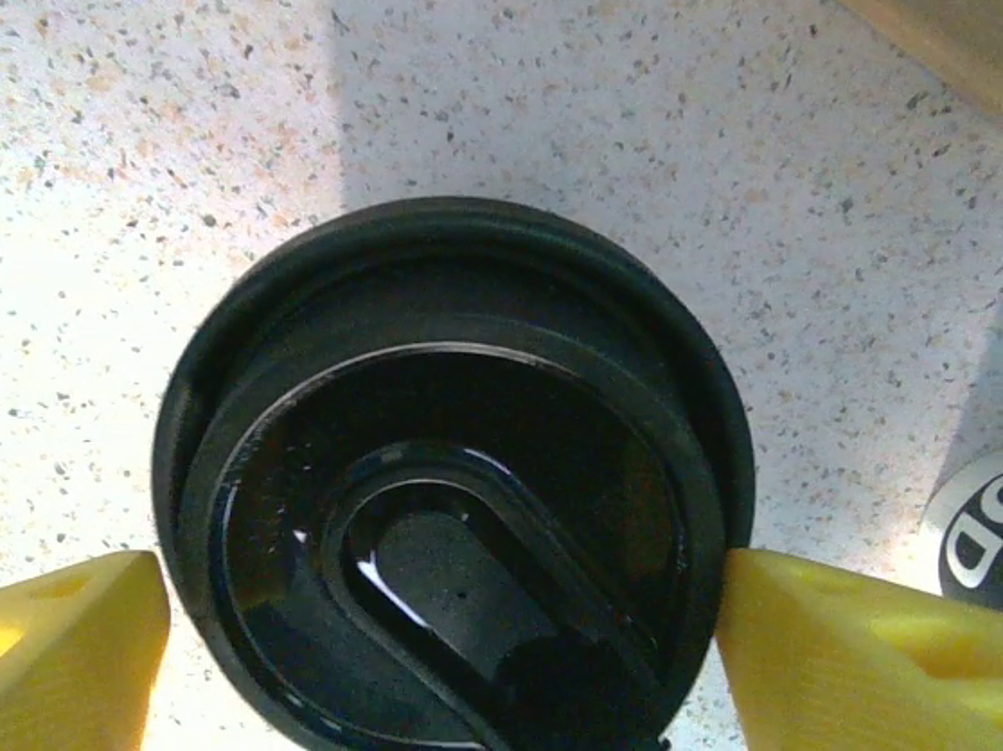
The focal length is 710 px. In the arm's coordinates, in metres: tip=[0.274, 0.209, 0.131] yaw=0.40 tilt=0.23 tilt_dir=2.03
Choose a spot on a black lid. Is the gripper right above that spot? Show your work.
Black lid: pixel (453, 480)
Where the gripper would land: (440, 588)
Offset right in the image: about 0.002 m
Offset up in the image: about 0.022 m
Image right, in the arm's axes = (cos(yaw), sin(yaw)) = (cos(0.40), sin(0.40)) = (0.921, 0.389)
Image up, in the arm's axes = (-sin(yaw), cos(yaw)) = (-0.389, 0.921)
Move = offset right * image right + offset up * image up = 0.002 * (0.921, 0.389) + 0.022 * (-0.389, 0.921) = (-0.007, 0.021) m
New position = tip + move = (0.274, 0.209) + (-0.007, 0.021) = (0.267, 0.230) m
Distance to move = sqrt((-0.007)^2 + 0.021^2) = 0.022 m
Lined up (within 0.02 m)? 0.022 >= 0.02, so no
